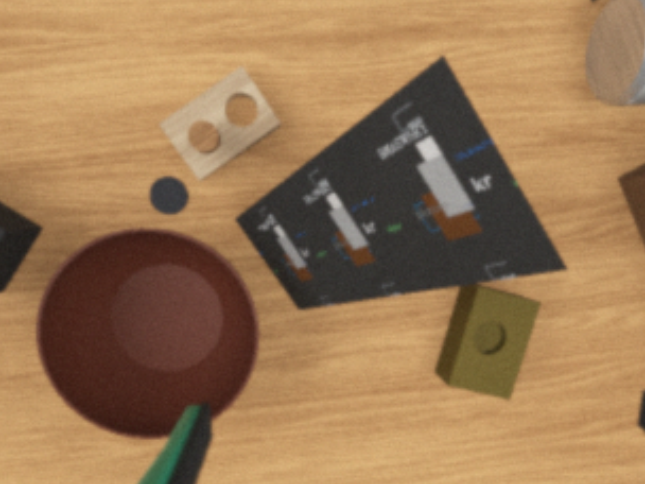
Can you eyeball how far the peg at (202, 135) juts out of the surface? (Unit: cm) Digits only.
1.5
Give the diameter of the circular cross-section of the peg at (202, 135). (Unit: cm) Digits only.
1.8
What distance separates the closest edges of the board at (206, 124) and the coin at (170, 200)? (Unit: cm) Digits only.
1.0
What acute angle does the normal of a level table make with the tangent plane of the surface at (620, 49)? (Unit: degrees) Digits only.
0
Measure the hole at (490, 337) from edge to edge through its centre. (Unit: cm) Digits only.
2.2
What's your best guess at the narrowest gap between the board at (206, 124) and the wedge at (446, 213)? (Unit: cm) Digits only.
3.1
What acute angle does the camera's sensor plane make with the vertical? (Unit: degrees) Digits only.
83
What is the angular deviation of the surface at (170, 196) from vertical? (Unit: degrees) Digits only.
90
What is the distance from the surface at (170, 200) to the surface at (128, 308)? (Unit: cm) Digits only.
7.6
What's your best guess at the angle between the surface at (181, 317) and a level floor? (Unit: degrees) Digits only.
0
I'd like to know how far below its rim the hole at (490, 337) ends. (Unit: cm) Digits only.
0.8
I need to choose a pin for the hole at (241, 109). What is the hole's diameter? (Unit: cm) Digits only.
2.1
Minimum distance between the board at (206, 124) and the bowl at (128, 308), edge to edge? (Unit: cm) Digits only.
4.1
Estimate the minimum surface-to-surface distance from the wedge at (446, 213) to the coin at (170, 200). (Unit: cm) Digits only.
3.1
